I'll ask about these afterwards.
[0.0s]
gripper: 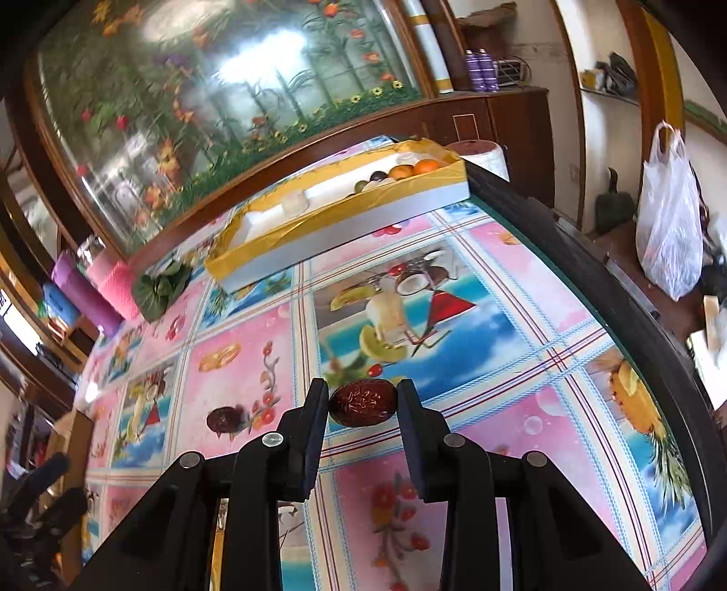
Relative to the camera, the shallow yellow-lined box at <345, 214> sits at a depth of 25.0 cm.
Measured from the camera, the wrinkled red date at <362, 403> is 11.4 cm away.
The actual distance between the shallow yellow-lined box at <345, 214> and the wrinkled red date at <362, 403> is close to 19.0 cm.
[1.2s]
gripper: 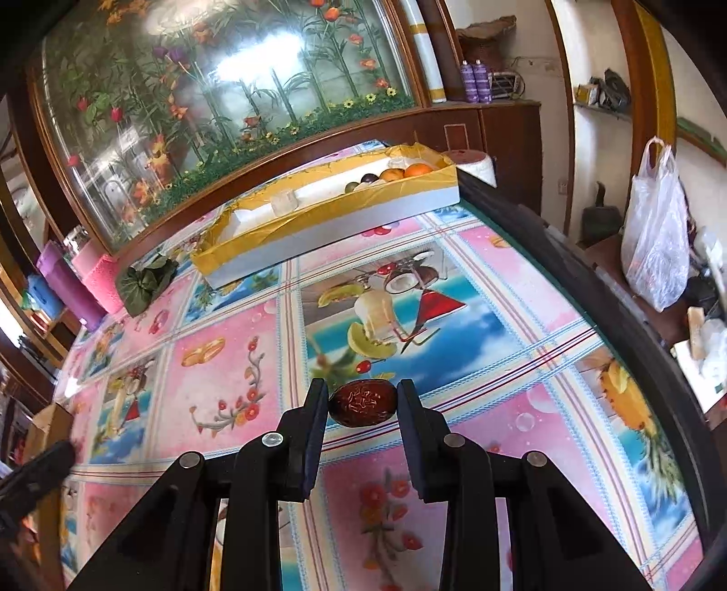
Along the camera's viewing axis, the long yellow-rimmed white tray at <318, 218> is 25.0 cm out.
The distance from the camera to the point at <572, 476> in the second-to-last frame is 8.4 cm.
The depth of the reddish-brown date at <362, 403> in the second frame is 11.5 cm.
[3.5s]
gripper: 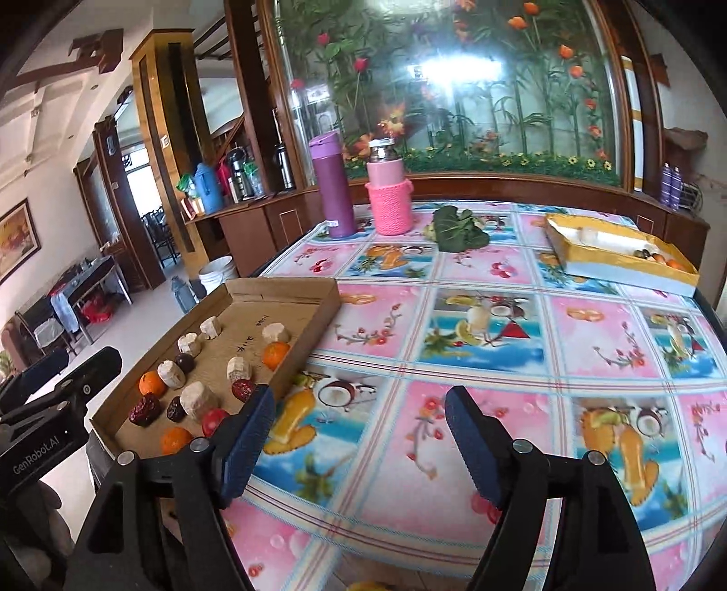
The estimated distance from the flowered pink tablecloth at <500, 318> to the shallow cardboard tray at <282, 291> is 28.1 cm.
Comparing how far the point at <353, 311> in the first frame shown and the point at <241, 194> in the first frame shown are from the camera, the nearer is the point at <353, 311> in the first frame shown.
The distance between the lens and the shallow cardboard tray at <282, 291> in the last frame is 37.6 cm.
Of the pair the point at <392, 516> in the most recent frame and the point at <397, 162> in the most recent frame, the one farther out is the point at <397, 162> in the most recent frame.
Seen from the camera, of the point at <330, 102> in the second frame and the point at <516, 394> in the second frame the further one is the point at <330, 102> in the second frame.
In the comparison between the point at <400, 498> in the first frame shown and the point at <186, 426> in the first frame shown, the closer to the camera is the point at <400, 498> in the first frame shown.
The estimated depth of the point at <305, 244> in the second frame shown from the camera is 27.0 cm.
